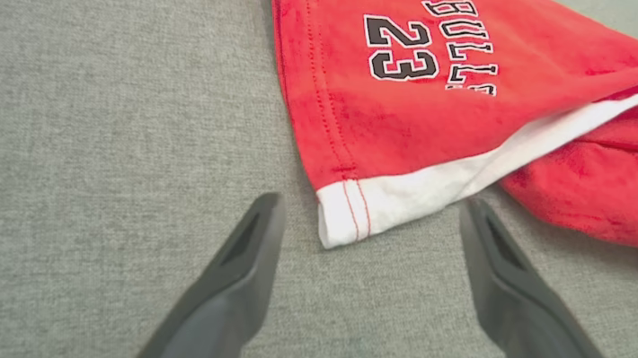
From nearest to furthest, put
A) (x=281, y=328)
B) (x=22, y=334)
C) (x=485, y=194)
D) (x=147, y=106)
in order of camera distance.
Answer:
(x=22, y=334) → (x=281, y=328) → (x=147, y=106) → (x=485, y=194)

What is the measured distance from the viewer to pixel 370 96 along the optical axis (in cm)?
18.1

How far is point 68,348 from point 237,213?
0.062m

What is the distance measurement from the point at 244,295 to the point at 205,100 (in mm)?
114

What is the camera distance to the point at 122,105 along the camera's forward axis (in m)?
0.162

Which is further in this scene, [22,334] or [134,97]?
[134,97]

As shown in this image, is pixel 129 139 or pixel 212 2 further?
pixel 212 2

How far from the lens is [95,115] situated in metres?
0.157

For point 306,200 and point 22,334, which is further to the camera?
point 306,200

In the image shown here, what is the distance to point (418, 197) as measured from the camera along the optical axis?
163mm

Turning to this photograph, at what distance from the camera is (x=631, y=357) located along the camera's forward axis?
185 millimetres

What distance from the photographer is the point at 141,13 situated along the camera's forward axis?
189mm

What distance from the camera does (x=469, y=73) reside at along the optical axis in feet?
0.647

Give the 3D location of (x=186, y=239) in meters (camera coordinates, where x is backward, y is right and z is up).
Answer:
(-0.145, -0.043, -0.019)

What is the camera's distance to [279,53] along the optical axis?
19.4 centimetres

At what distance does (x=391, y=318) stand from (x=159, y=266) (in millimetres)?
80

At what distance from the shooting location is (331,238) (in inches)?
5.94

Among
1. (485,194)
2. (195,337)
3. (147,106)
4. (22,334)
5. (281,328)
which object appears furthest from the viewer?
(485,194)

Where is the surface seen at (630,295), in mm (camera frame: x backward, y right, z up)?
(-200, 154, -58)

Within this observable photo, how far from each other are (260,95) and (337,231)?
70mm

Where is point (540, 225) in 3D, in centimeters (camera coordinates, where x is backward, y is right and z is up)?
(-19.9, 10.6, -2.2)

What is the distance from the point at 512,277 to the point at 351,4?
0.161m

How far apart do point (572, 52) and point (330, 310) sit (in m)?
0.193
